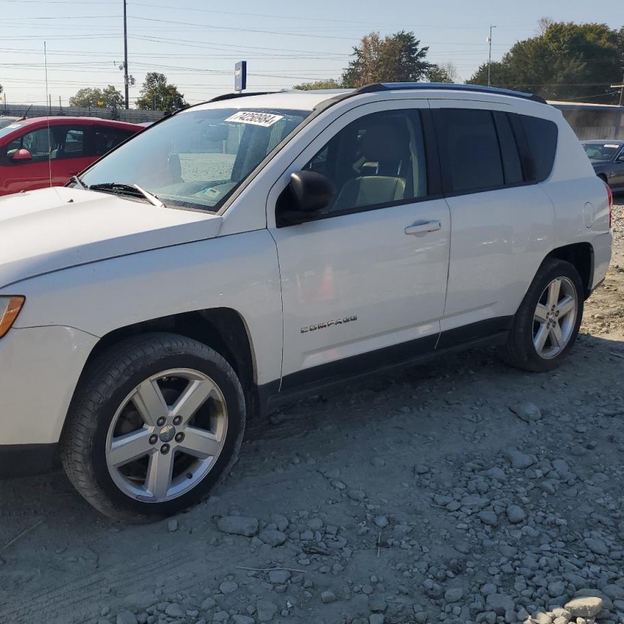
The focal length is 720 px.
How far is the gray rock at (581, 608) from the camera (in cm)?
270.3
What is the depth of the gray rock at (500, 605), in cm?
278.9
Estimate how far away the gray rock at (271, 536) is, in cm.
319.5
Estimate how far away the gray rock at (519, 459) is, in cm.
391.8
